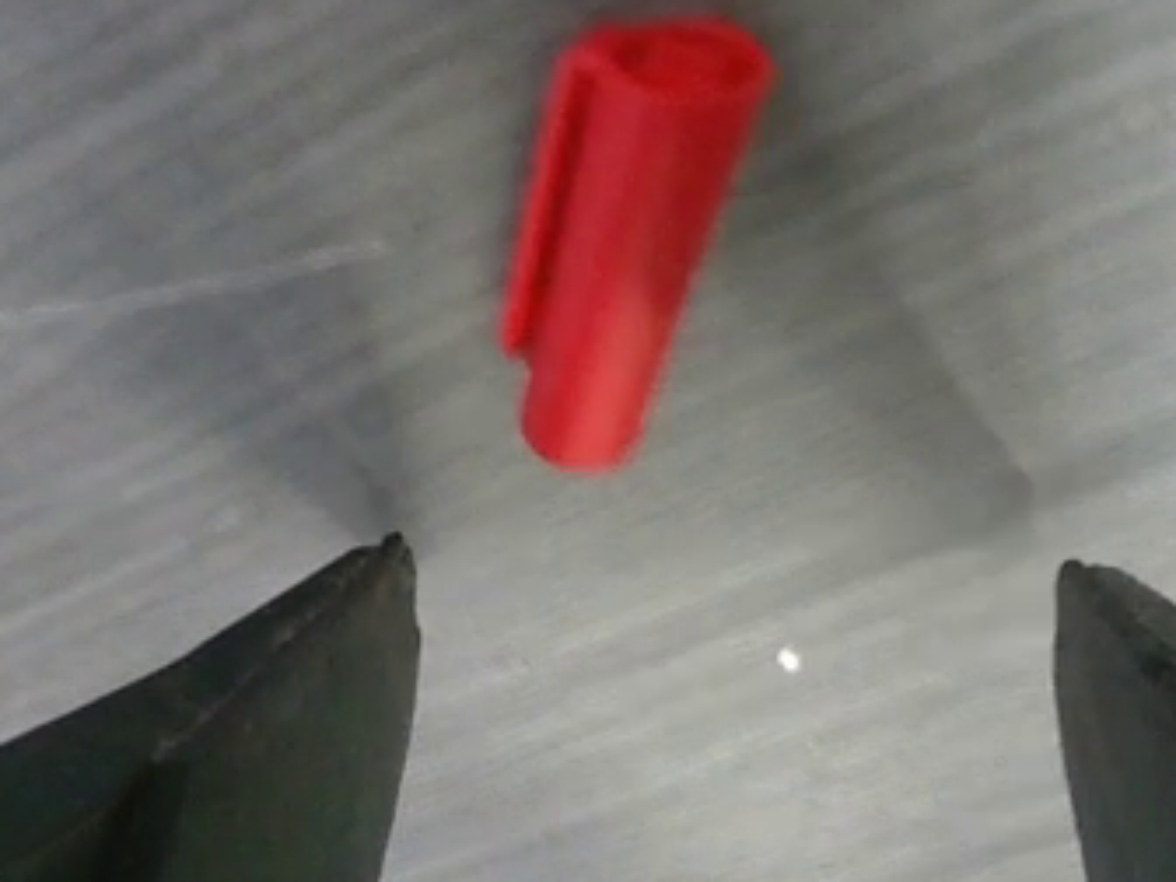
Input: What's the minimum gripper opening that fits around the red marker?
Output: 1.4 cm.
Input: What's the distance from my viewpoint to the red marker?
Output: 10.8 cm.
